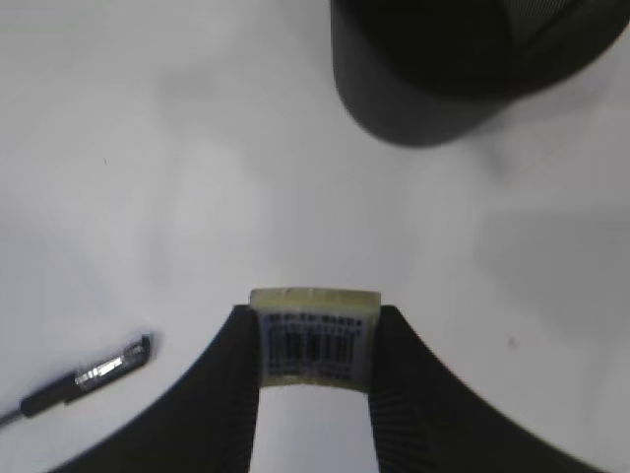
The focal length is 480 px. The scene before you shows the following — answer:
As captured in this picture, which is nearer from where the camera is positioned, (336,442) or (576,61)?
(576,61)

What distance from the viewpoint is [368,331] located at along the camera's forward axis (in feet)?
0.35

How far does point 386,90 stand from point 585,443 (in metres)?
0.19

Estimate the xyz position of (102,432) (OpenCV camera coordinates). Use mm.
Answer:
(-106, 106, 242)

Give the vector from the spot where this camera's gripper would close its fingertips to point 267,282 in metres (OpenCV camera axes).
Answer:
(-0.023, 0.006, 0.112)

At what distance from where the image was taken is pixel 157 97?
23.4 centimetres

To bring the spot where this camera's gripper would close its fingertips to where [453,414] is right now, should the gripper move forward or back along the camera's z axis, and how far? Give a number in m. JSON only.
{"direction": "back", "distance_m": 0.048}

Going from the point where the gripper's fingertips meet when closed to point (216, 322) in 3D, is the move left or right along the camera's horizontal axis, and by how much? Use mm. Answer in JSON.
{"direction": "left", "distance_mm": 48}

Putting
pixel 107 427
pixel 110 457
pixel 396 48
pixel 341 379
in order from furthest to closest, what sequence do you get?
1. pixel 107 427
2. pixel 396 48
3. pixel 341 379
4. pixel 110 457

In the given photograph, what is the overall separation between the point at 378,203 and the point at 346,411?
101mm

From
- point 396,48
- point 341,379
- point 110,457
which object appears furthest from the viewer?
point 396,48

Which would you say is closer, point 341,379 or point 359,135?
point 341,379

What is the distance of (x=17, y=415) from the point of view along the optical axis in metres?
0.24

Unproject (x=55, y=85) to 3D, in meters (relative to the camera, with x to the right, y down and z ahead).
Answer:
(-0.127, -0.064, 0.237)

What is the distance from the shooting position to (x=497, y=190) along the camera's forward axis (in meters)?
0.22

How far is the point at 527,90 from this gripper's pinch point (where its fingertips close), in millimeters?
79

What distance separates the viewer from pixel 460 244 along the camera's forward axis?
0.23m

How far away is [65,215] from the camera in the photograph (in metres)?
0.24

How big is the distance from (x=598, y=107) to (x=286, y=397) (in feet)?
0.65

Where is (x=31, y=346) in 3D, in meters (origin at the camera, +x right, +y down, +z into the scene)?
(-0.143, 0.064, 0.244)

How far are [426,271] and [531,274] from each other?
47mm

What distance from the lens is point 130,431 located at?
69 mm

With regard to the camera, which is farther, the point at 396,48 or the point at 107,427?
the point at 107,427

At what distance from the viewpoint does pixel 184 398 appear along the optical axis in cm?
7.8

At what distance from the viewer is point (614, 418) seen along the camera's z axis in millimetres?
224

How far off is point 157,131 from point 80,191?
49 millimetres

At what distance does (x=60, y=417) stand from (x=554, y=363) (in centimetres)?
24.1
